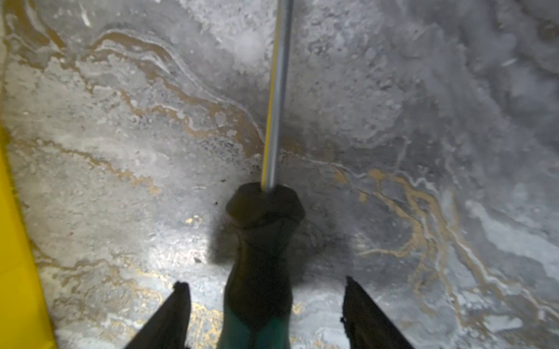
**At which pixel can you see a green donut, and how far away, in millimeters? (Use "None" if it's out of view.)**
None

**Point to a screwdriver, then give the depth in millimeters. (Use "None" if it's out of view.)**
259,267, 87mm

